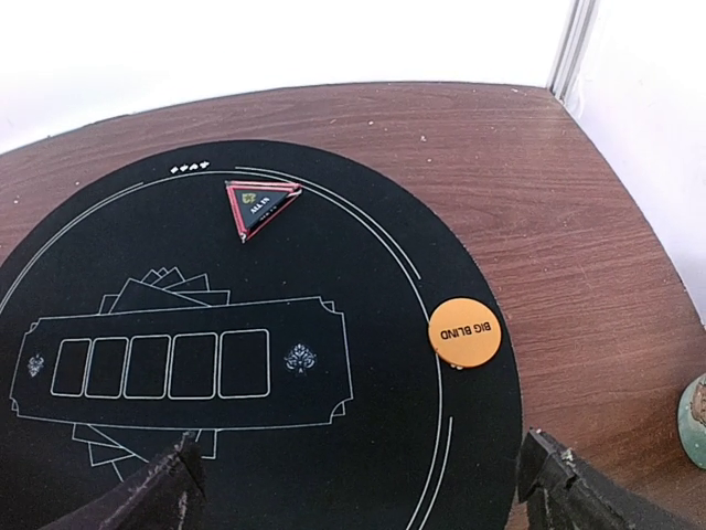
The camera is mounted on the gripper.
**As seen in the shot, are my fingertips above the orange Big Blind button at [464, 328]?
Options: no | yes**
no

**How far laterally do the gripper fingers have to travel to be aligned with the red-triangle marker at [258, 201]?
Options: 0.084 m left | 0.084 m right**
0.084 m left

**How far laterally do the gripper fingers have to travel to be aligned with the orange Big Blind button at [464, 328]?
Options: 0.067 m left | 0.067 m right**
0.067 m right

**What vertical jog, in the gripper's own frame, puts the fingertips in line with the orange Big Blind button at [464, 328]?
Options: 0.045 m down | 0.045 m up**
0.045 m down

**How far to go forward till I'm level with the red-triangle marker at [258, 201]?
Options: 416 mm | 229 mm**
229 mm

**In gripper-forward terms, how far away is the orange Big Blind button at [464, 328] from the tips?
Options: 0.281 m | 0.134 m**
0.134 m

